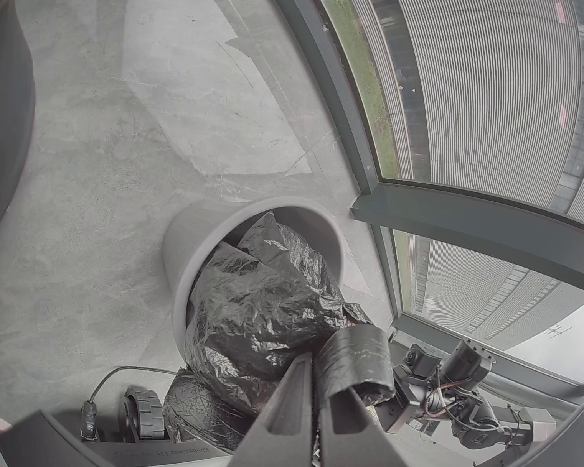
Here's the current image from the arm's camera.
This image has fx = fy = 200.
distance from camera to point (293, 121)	44.3 cm
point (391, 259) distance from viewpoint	95.1 cm
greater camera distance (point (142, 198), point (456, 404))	point (142, 198)
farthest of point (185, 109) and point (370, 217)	point (370, 217)
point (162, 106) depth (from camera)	26.8 cm
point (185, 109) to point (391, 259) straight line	101.9 cm
